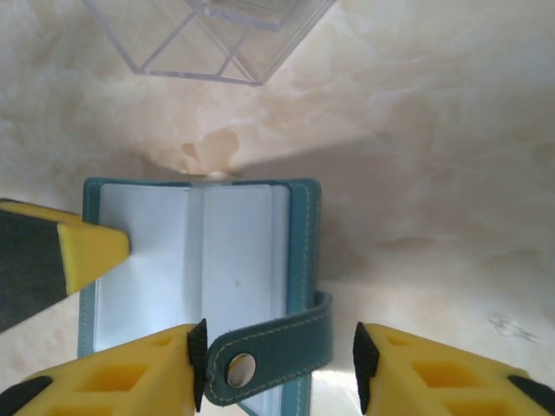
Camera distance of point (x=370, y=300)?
That's 0.152 metres.
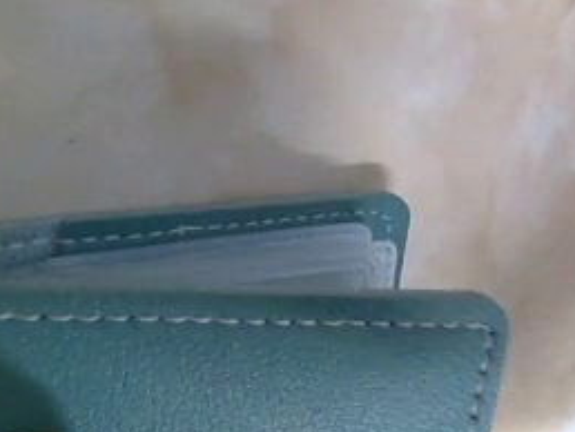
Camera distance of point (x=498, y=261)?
That's 0.173 metres.
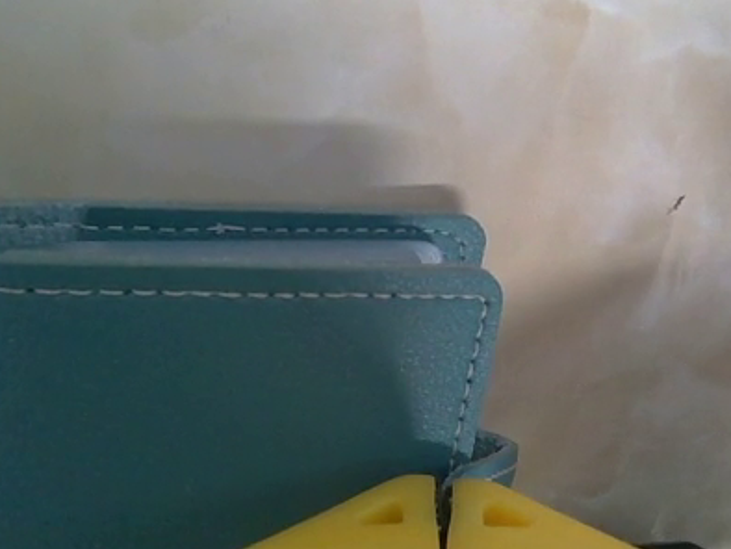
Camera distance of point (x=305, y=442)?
That's 0.088 metres.
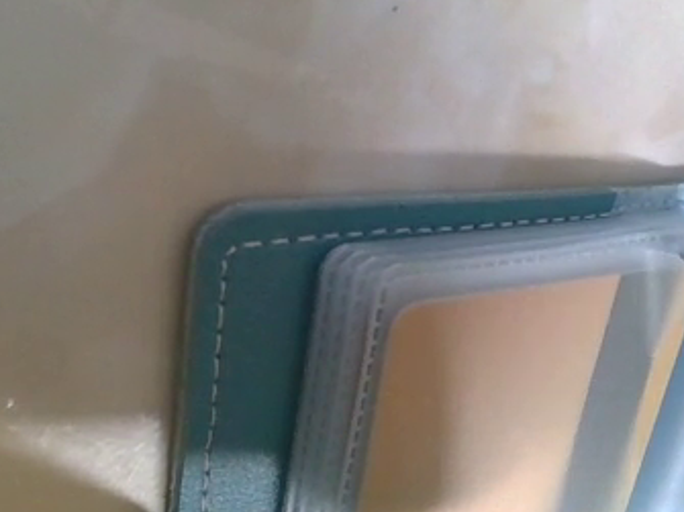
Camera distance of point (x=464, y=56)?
That's 0.089 metres.
